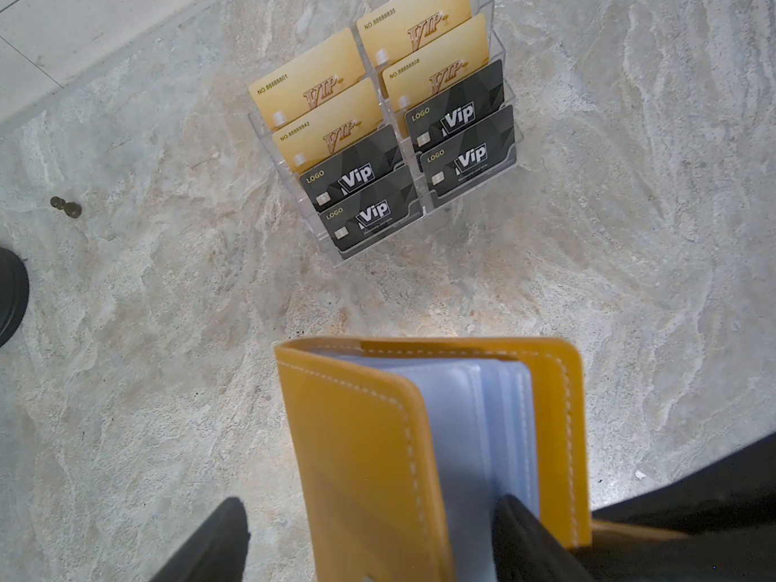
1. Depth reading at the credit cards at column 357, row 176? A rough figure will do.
Roughly 0.32 metres
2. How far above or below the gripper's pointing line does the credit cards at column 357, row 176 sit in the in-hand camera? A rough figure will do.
Up by 0.03 metres
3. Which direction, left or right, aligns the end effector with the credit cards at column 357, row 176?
Left
